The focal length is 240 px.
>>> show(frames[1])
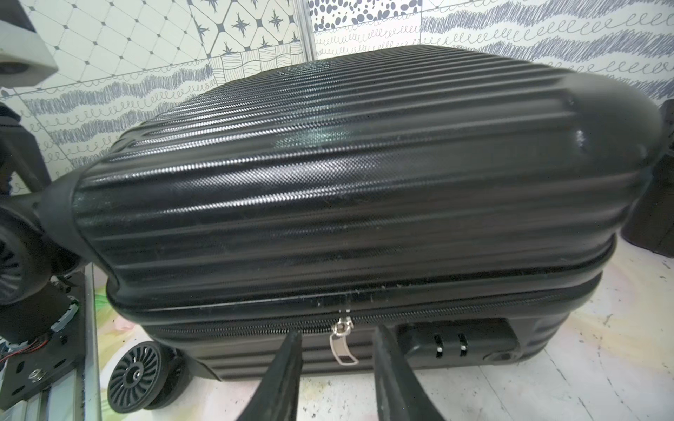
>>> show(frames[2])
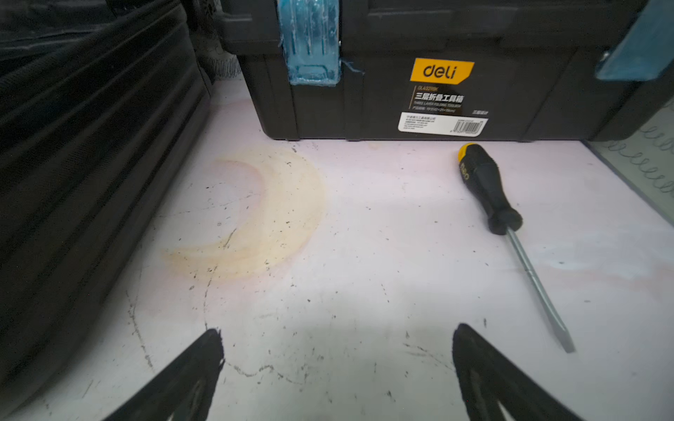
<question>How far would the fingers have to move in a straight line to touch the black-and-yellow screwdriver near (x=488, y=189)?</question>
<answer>17.0cm</answer>
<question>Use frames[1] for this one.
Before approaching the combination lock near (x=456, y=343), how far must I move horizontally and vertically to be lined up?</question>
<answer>8.3cm to the right, 6.2cm down</answer>
